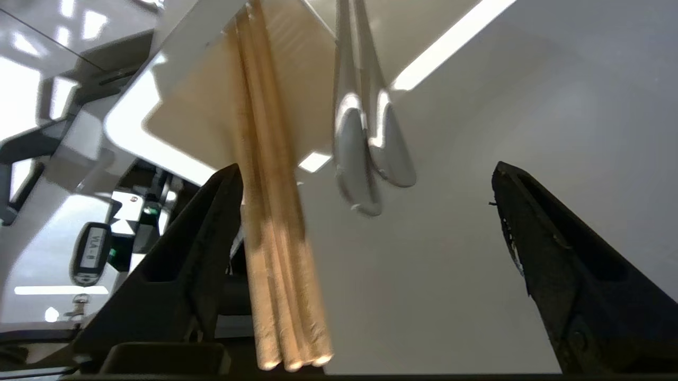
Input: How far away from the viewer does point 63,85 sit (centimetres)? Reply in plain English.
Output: From the viewpoint of this photo, point 63,85 is 55.3 centimeters away.
